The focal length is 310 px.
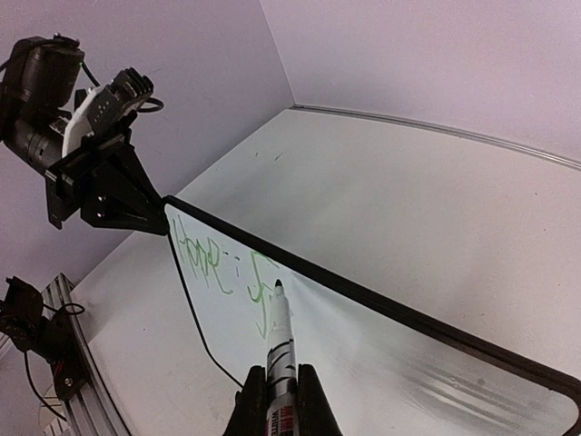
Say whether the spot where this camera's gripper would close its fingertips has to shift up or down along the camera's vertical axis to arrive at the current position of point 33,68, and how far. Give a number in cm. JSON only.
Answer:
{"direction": "up", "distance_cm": 18.1}

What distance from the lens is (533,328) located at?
25.1 centimetres

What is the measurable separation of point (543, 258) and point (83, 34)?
0.812 metres

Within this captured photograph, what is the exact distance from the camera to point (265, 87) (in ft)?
2.500

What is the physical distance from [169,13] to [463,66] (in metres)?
0.588

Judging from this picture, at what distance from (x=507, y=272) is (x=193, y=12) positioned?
739 mm

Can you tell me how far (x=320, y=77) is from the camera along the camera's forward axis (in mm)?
719

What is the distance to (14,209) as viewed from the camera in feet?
1.446

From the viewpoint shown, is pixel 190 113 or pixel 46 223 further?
pixel 190 113

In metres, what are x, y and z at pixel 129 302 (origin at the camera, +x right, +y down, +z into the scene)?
(-0.259, 0.139, 0.471)

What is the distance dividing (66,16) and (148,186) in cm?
46.4

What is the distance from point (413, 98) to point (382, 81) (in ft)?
0.254

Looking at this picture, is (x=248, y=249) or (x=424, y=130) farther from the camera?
(x=424, y=130)

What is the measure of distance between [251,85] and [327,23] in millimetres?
246

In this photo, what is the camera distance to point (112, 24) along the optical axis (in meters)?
0.458

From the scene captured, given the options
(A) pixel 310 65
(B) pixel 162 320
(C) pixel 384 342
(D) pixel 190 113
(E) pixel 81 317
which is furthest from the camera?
(A) pixel 310 65

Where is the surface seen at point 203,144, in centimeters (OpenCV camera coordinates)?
(-18.5, -17.2, 69.5)

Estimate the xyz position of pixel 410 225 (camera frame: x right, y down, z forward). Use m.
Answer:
(0.177, 0.009, 0.412)

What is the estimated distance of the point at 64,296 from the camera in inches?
20.04

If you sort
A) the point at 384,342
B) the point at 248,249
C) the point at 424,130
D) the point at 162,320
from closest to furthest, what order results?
the point at 384,342, the point at 248,249, the point at 162,320, the point at 424,130

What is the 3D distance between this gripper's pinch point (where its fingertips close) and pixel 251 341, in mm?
144

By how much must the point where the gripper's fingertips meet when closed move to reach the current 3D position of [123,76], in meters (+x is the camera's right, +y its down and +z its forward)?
(-0.110, -0.146, 0.082)

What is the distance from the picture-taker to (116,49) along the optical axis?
484 millimetres

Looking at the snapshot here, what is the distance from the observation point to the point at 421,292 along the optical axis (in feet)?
1.103

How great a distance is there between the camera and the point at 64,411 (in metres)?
0.329

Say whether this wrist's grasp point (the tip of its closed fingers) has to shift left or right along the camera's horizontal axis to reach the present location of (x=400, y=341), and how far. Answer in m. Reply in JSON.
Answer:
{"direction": "right", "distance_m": 0.045}

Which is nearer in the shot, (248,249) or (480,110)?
(248,249)
